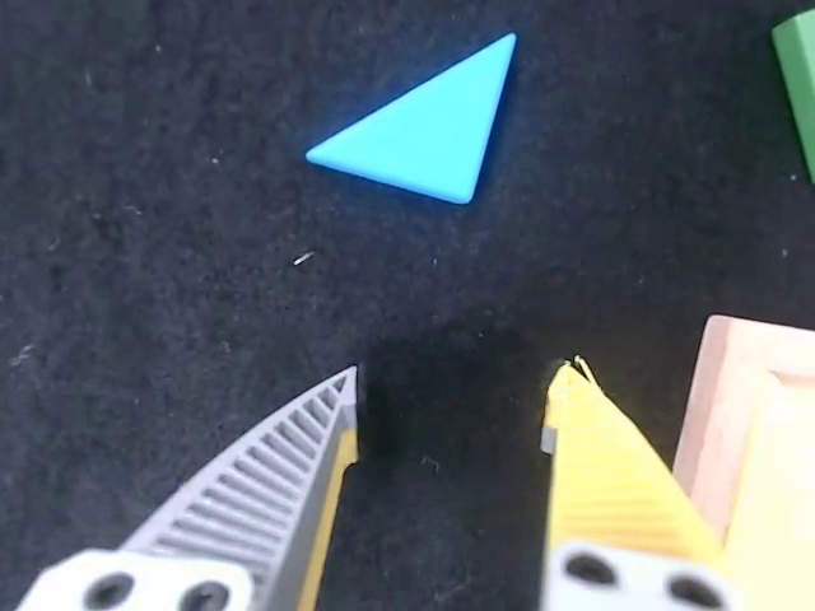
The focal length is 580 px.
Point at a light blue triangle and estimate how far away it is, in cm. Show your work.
Pixel: (427, 127)
Edges: (408, 92), (471, 199)
Apparent size = sqrt((471 - 408)^2 + (199 - 92)^2) = 124 px
Physical size: about 2.5 cm
Depth = focal length * physical size / apparent size = 580 * 2.5 / 124 = 11.7 cm
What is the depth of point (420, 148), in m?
0.117
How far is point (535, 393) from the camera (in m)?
0.127
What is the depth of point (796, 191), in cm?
12.5
